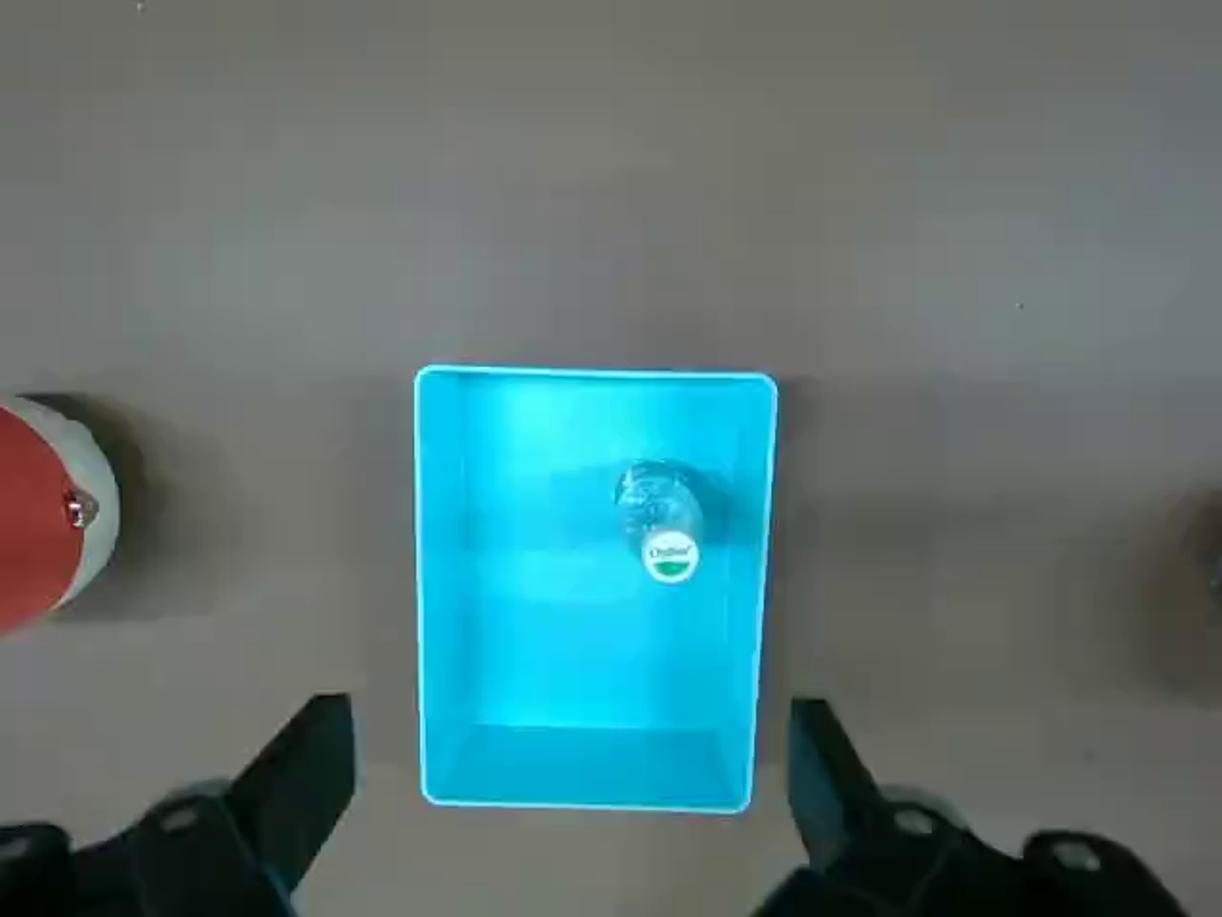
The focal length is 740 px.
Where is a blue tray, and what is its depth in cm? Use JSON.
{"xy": [587, 686], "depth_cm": 63.3}
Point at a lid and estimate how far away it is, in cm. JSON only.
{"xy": [41, 543], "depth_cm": 50.3}
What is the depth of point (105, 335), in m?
0.588
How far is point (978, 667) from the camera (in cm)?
62.8
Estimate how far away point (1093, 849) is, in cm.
8.9
